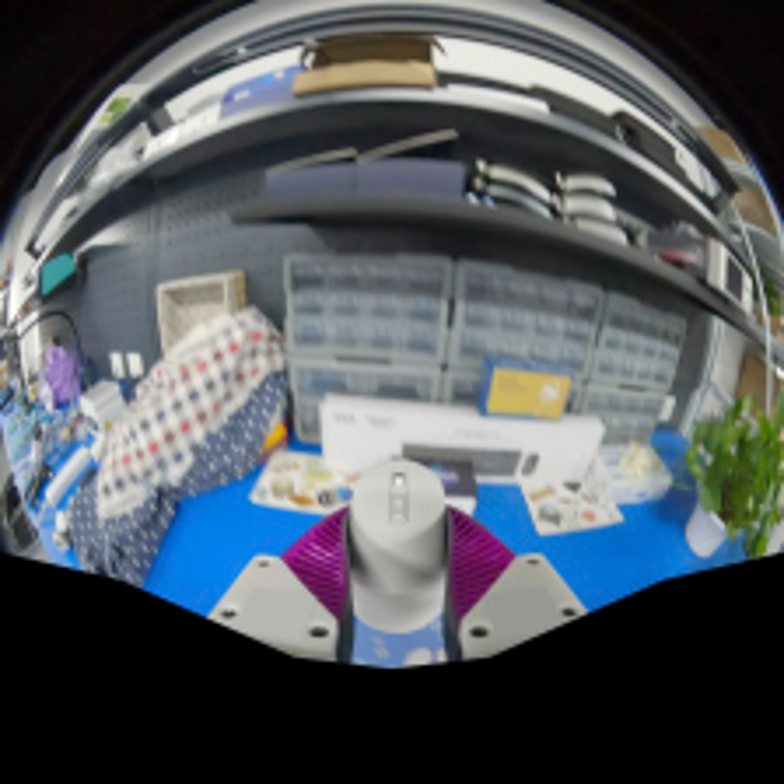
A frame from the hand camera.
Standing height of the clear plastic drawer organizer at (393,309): 37 cm
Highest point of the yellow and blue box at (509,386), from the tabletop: 23 cm
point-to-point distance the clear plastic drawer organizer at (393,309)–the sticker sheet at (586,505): 51 cm
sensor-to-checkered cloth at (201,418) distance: 45 cm
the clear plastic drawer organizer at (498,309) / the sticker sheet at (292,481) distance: 47 cm
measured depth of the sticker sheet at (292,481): 52 cm
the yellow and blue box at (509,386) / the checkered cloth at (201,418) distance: 51 cm
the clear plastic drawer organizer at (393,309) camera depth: 50 cm
